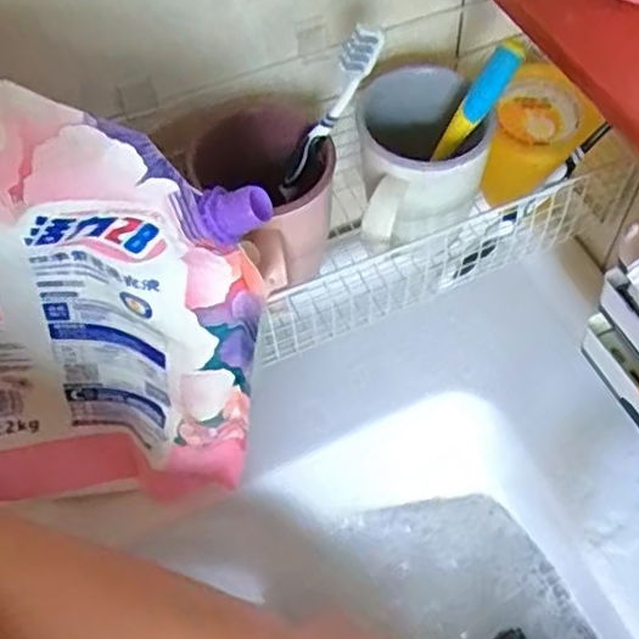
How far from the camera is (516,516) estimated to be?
0.560 m

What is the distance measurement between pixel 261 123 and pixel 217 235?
15.9 centimetres

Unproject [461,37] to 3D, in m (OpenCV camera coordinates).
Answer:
(0.096, -0.190, 0.472)

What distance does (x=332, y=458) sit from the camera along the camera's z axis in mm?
521

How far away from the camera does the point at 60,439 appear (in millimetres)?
468

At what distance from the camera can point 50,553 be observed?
334 mm

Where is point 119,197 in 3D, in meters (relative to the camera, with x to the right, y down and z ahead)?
(-0.080, -0.050, 0.302)

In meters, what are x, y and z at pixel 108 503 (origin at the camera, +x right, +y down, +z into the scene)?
(-0.134, 0.118, 0.492)

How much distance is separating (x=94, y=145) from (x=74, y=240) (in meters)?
0.053

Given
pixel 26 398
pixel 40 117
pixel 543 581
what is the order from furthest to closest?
pixel 543 581 → pixel 26 398 → pixel 40 117

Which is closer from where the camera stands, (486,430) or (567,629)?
(567,629)

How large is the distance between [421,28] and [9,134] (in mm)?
271

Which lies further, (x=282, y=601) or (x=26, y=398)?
(x=282, y=601)

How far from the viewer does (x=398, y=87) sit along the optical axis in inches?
16.85

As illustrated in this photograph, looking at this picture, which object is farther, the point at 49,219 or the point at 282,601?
the point at 282,601

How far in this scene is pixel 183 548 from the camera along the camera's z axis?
0.512 m

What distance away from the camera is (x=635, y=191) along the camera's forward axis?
461mm

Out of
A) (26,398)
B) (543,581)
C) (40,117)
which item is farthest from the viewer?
(543,581)

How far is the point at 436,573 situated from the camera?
518 millimetres

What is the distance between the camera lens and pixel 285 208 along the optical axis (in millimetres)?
394

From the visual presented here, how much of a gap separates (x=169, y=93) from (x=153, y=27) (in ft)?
0.123

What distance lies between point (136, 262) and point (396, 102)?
0.648ft

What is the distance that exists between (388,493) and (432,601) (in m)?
0.081
